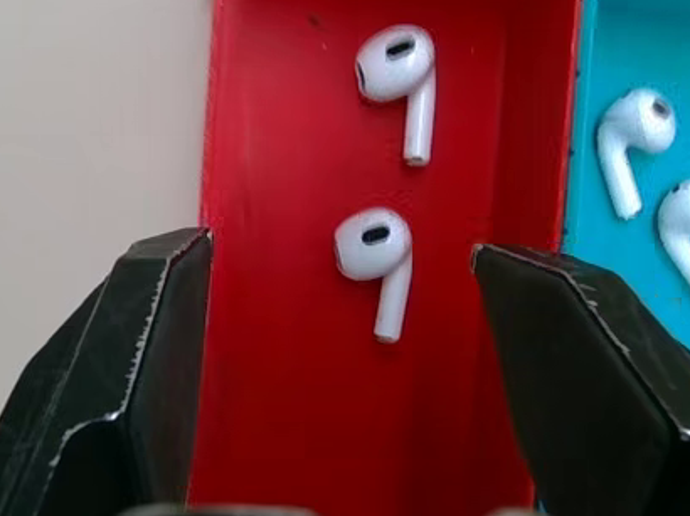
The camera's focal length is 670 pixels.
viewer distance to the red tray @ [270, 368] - 15.9 centimetres
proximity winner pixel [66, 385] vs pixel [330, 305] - Pixel [66, 385]
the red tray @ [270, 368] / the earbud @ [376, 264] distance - 3.6 centimetres
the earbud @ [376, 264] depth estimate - 15.5 centimetres
